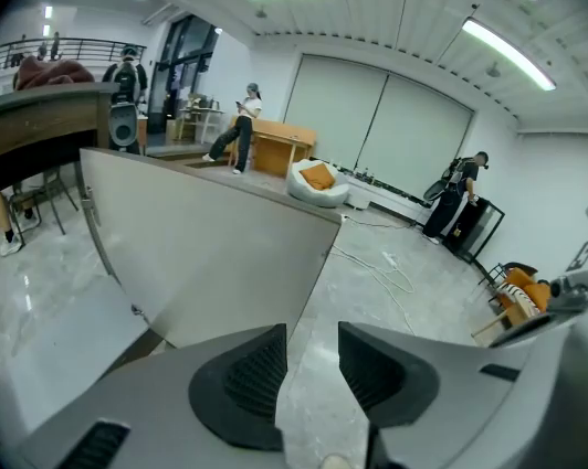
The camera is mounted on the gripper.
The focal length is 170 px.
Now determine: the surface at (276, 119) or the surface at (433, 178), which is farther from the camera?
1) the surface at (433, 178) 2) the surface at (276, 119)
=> 2
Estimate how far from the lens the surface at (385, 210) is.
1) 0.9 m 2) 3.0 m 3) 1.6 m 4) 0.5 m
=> 2
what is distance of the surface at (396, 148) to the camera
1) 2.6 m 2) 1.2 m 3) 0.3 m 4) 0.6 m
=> 1
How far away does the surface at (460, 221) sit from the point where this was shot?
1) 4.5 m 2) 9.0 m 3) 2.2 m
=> 3
